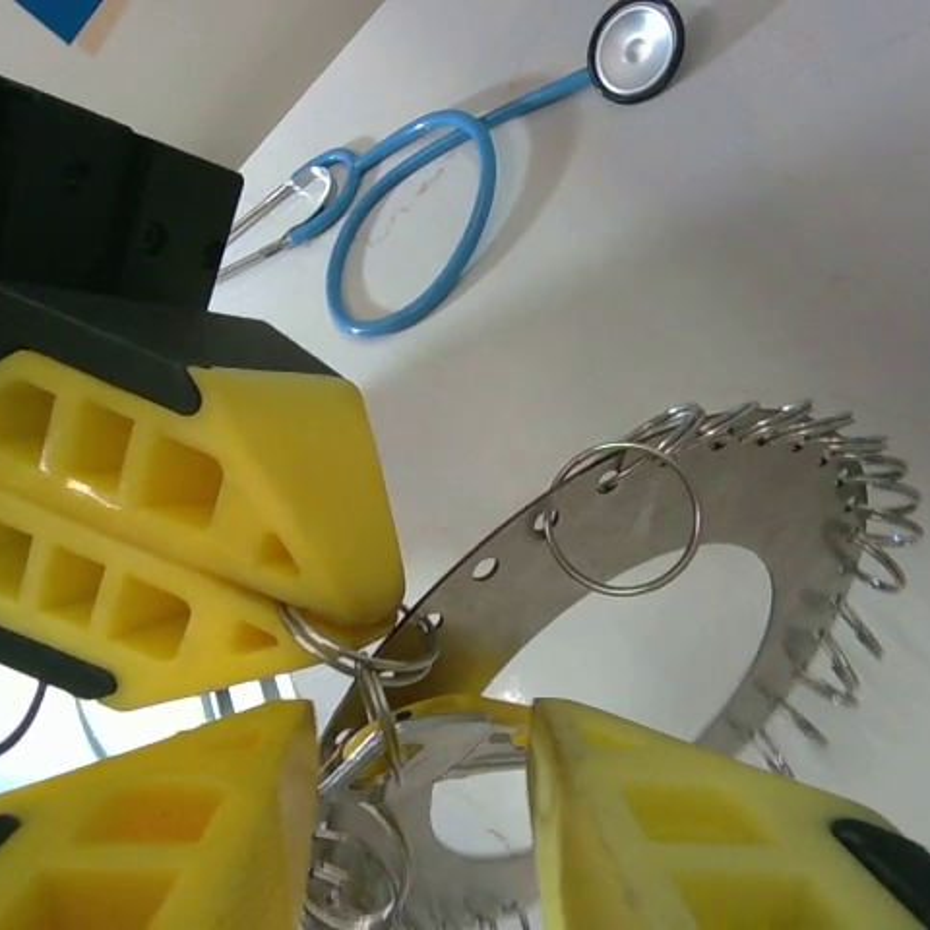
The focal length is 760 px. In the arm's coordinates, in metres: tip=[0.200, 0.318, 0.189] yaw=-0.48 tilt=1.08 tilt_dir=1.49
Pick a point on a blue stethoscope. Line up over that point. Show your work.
Blue stethoscope: pixel (417, 212)
Spot straight below the gripper: (425, 737)
Offset right in the image ≈ -0.125 m
Offset up in the image ≈ 0.308 m
Image right, in the arm's axes = (cos(yaw), sin(yaw)) = (cos(-0.48), sin(-0.48)) = (0.887, -0.462)
Image up, in the arm's axes = (-sin(yaw), cos(yaw)) = (0.462, 0.887)
Move = offset right × image right + offset up × image up = -0.125 × (0.887, -0.462) + 0.308 × (0.462, 0.887) = (0.031, 0.331) m
Target = tip + move = (0.200, 0.318) + (0.031, 0.331) = (0.231, 0.649) m
Length of the move = √(0.031² + 0.331²) = 0.332 m
Lined up already (within 0.02 m)? 0.332 ≥ 0.02, so no
